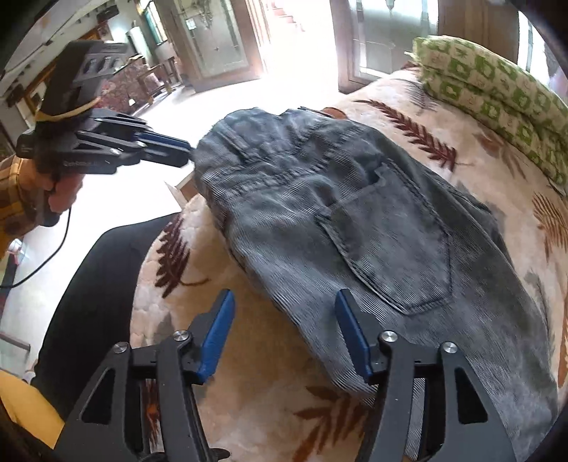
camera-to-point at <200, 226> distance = 10 inches
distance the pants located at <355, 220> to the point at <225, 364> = 6 inches
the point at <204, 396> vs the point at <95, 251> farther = the point at <95, 251>
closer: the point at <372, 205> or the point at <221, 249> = the point at <372, 205>
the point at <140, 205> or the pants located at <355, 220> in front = the pants located at <355, 220>
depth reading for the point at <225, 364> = 6 inches
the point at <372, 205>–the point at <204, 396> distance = 9 inches
